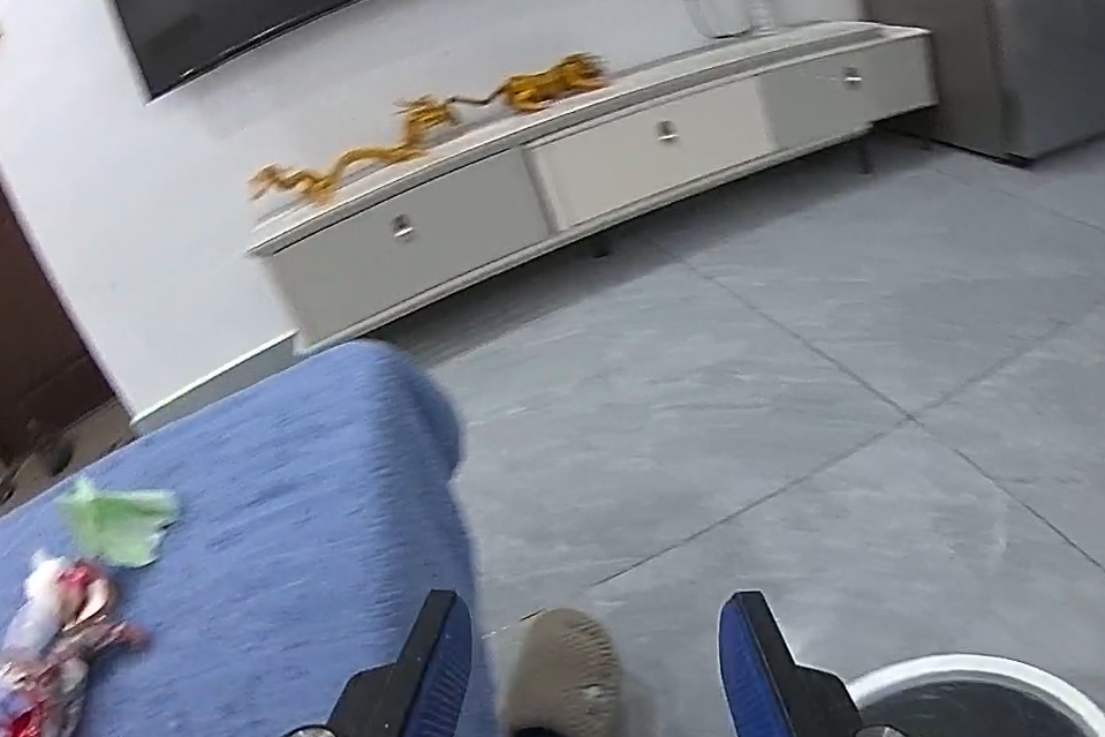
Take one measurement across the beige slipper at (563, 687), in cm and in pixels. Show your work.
Actual size ≈ 11.1 cm
Edge pixels: (513, 674), (617, 702)
Size in the image = √((617 − 513)² + (702 − 674)²) = 108 px
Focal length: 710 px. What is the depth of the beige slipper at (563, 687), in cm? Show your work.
Depth = focal length × actual size ÷ size in the image = 710 × 11.1 ÷ 108 = 73.0 cm
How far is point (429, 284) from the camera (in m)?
1.542
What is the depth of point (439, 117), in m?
1.525
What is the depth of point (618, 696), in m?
0.775
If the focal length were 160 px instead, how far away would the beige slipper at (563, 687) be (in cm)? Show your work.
Depth = focal length × actual size ÷ size in the image = 160 × 11.1 ÷ 108 = 16.4 cm
